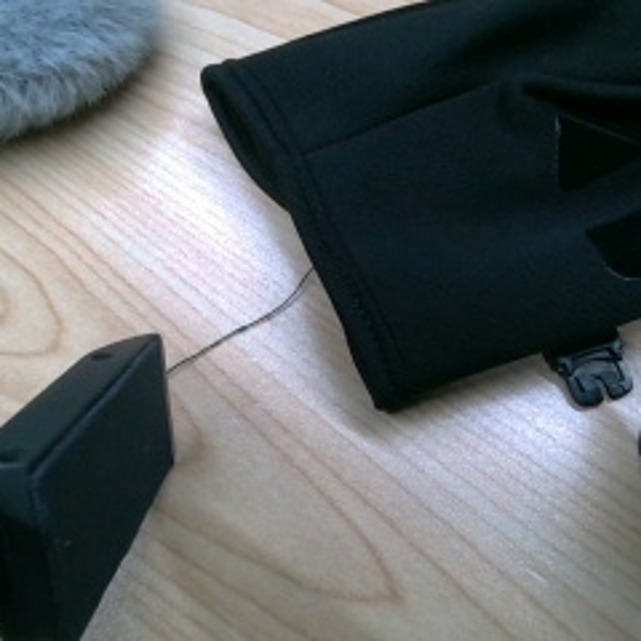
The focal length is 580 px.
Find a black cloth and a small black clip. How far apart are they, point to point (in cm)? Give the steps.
Black cloth: pixel (548, 164), depth ≈ 11.6 cm
Small black clip: pixel (588, 367), depth ≈ 10.6 cm
Gap in the image plane ≈ 4.0 cm
Depth gap = 11.6 - 10.6 = 1.0 cm
Straight-line distance = √(gap in the image plane² + depth gap²) = √(4.0² + 1.0²) = 4.1 cm
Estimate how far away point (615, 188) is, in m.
0.118
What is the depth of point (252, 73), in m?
0.122
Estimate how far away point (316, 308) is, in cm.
11.4
